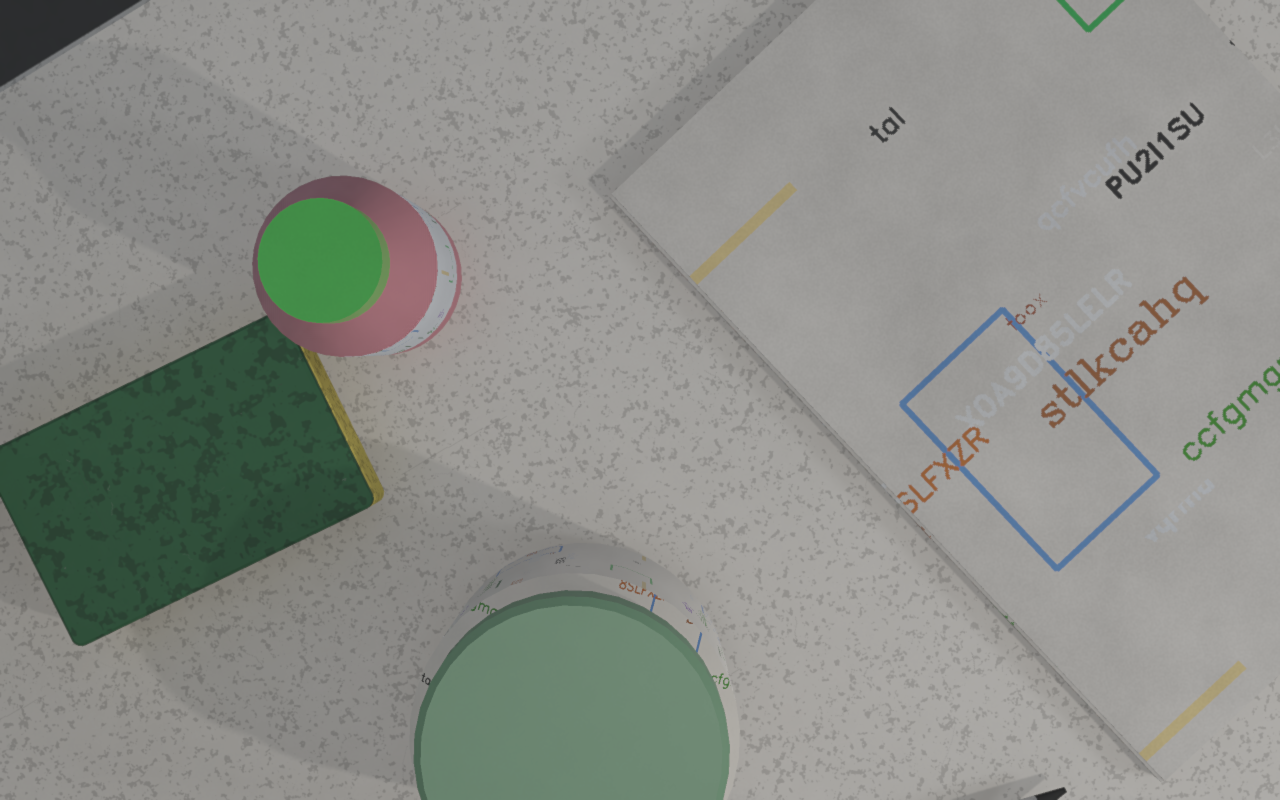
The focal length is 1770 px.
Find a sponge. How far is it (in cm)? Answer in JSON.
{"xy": [183, 478], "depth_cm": 50.3}
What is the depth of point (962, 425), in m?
0.521
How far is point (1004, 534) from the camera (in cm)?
52.2
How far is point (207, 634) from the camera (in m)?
0.532
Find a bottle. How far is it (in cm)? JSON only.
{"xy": [355, 269], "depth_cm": 42.5}
